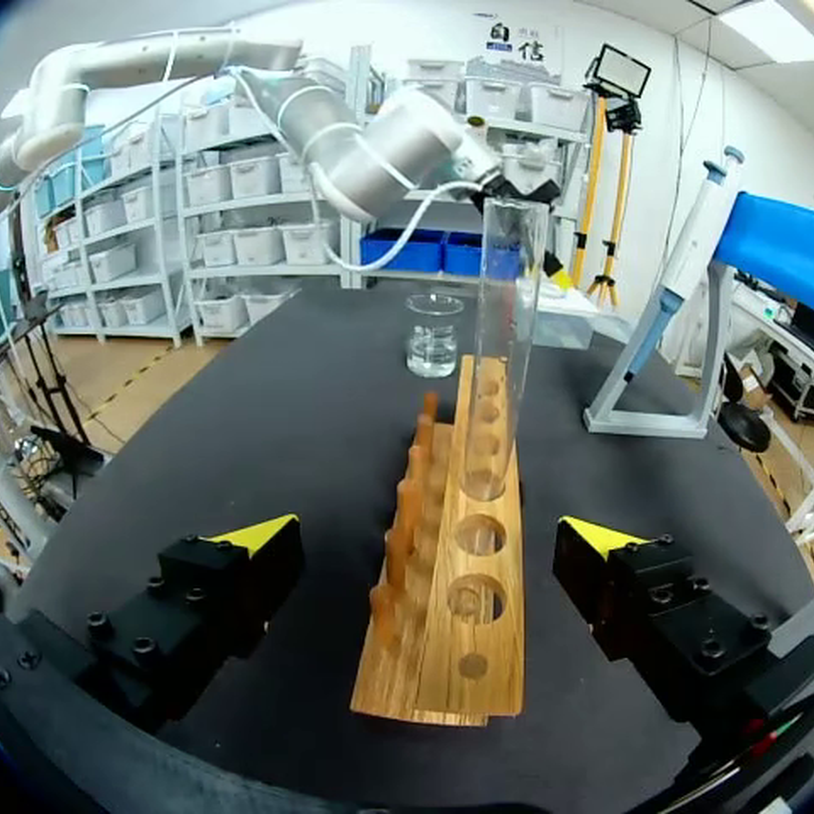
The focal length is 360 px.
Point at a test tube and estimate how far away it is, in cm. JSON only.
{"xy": [512, 262], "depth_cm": 10.6}
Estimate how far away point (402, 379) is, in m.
0.413
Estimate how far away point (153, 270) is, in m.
2.156
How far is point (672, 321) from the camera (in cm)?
221.8
